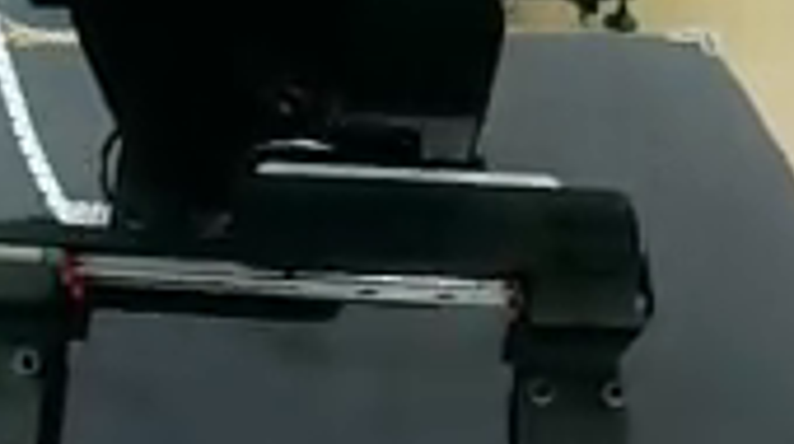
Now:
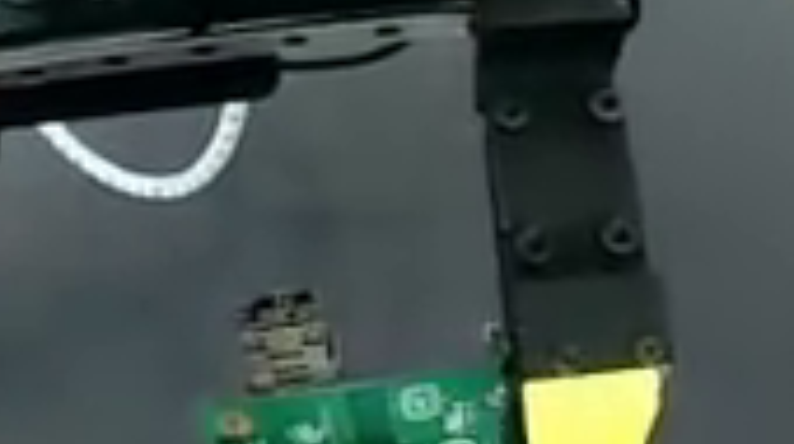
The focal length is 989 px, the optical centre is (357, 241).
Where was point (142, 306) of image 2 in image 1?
[140, 402]
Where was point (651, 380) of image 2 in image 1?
out of view
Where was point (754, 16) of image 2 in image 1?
[735, 190]
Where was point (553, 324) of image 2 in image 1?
out of view
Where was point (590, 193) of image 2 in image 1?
out of view
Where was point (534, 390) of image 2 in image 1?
out of view
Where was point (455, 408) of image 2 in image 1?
out of view
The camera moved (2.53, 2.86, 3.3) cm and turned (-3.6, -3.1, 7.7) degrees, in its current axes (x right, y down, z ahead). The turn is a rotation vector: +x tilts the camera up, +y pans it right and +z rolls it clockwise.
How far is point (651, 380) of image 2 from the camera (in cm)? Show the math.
Same point in image 1: out of view, so can't triangulate
Depth ≈ 12.5 cm
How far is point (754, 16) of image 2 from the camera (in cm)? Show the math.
Same point in image 1: (735, 190)
Lens distortion: too large to triangulate
Depth ≈ 52.0 cm
